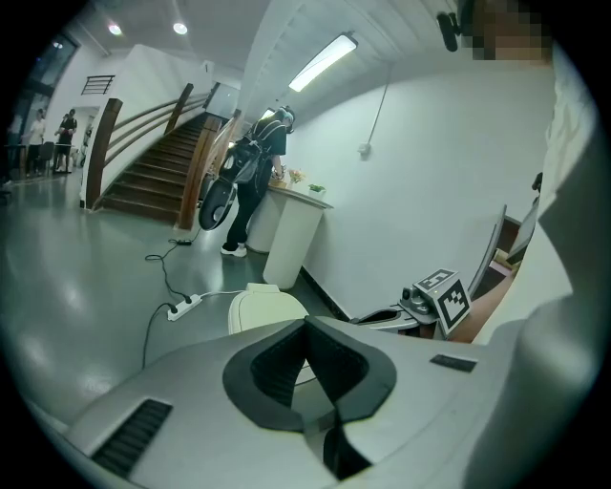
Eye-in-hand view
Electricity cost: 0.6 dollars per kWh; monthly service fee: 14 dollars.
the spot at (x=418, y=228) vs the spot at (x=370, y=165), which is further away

the spot at (x=370, y=165)

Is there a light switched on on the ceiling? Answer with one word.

Yes

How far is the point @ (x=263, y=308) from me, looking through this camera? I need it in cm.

36.1 centimeters

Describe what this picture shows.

A wide-angle view from a gripper shows an indoor space with a green floor, a wooden staircase, a person in dark clothes standing by a pale counter, and a few people in the background.

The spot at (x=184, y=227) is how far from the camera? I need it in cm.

142.1 centimeters

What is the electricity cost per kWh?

The electricity cost is 0.6 dollars per kWh.

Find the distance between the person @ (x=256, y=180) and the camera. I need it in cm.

111.0 centimeters

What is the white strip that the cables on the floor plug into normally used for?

It is used to supply electricity to several plugged-in devices at once.

